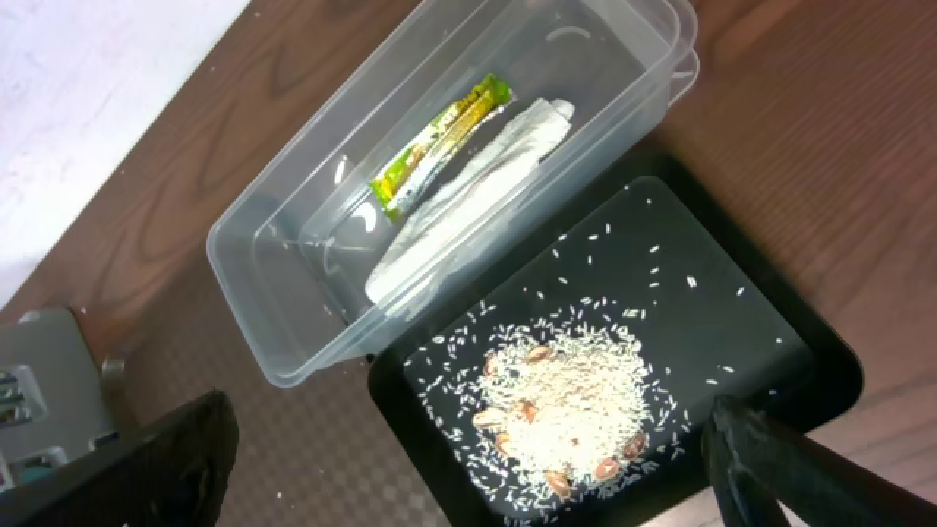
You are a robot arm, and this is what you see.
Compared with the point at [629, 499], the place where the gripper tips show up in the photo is higher.
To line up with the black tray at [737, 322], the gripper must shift right.
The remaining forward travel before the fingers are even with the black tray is 0.19 m.
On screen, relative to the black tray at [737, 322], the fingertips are lower.
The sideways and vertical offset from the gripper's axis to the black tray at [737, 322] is 0.17 m right and 0.09 m down.
